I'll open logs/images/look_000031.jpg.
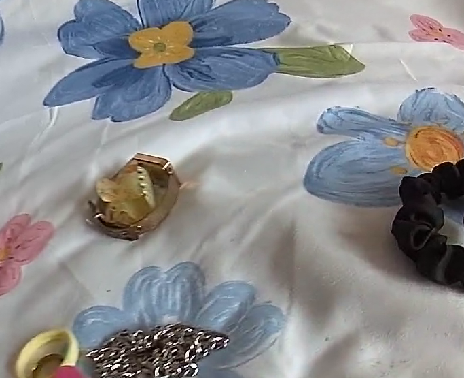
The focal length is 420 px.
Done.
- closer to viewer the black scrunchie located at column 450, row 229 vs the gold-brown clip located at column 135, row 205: the black scrunchie
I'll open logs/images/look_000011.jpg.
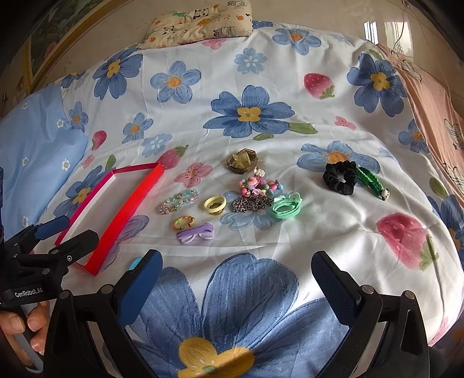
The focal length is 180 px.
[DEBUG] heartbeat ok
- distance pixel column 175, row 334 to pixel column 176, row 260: 91 millimetres
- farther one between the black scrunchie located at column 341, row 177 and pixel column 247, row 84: pixel column 247, row 84
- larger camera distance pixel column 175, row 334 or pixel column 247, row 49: pixel column 247, row 49
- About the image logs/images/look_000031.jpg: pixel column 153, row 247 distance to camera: 227 millimetres
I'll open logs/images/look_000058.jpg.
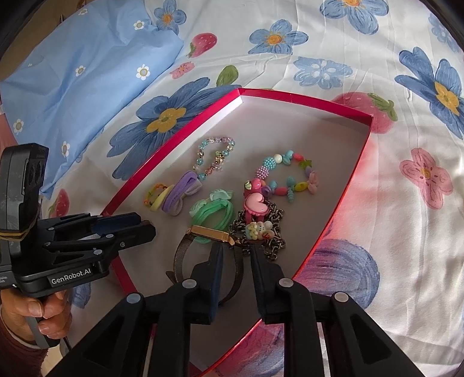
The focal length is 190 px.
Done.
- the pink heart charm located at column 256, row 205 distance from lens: 139 millimetres
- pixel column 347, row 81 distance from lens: 229 millimetres
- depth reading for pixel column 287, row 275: 113 millimetres
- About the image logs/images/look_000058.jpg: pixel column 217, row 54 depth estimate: 393 millimetres
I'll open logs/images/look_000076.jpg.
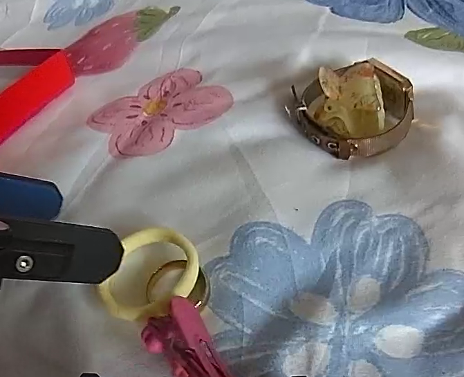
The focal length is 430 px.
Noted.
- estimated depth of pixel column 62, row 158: 209 millimetres
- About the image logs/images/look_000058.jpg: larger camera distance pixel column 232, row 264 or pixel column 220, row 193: pixel column 220, row 193
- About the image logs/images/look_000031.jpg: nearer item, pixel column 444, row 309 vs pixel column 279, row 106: pixel column 444, row 309
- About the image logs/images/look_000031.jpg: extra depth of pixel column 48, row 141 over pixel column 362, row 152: 109 millimetres
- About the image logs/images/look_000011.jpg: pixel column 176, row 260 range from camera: 198 millimetres
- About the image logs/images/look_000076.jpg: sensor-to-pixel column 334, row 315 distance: 129 millimetres
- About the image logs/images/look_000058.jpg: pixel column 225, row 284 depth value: 121 millimetres
